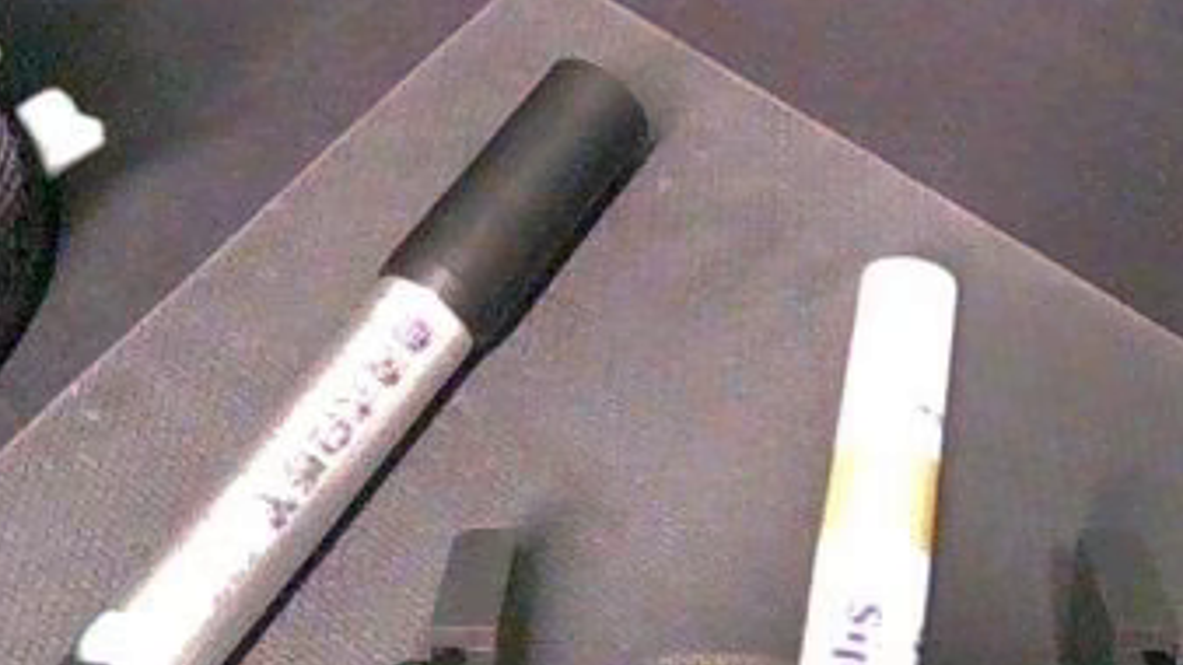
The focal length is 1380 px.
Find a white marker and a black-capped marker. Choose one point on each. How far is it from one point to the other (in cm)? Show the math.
White marker: pixel (859, 526), depth ≈ 17.9 cm
Black-capped marker: pixel (292, 484), depth ≈ 18.1 cm
Offset across the image ≈ 7.5 cm
Depth offset = 18.1 - 17.9 = 0.2 cm
Total distance = sqrt(offset across the image^2 + depth offset^2) = sqrt(7.5^2 + 0.2^2) = 7.5 cm
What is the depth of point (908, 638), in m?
0.172
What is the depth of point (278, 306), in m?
0.214
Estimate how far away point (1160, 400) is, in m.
0.204
